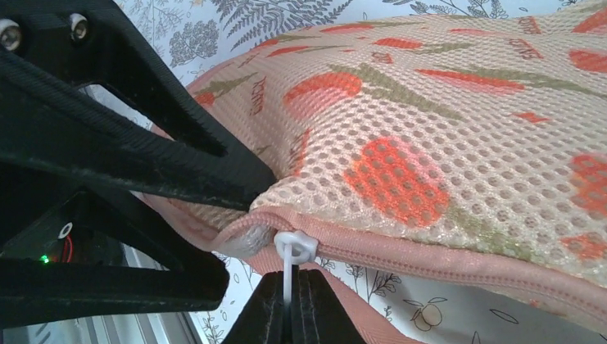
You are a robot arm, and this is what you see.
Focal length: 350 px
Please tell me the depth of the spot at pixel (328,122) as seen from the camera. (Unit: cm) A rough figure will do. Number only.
11
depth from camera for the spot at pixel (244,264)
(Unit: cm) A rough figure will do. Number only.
22
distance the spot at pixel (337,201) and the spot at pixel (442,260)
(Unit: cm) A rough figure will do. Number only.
3
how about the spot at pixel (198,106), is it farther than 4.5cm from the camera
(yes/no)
Yes
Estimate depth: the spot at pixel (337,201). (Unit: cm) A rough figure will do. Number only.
9
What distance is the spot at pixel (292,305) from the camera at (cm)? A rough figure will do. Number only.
7
